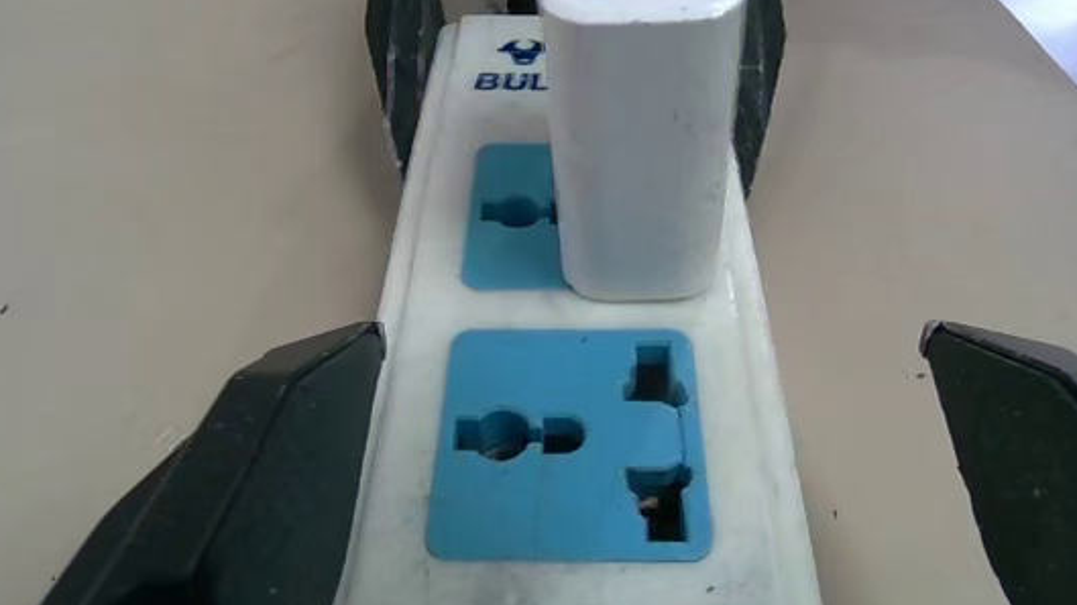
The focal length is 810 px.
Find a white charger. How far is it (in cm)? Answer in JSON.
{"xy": [640, 66], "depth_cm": 8.9}
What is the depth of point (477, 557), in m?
0.09
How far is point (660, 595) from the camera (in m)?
0.09
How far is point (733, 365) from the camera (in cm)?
11.1
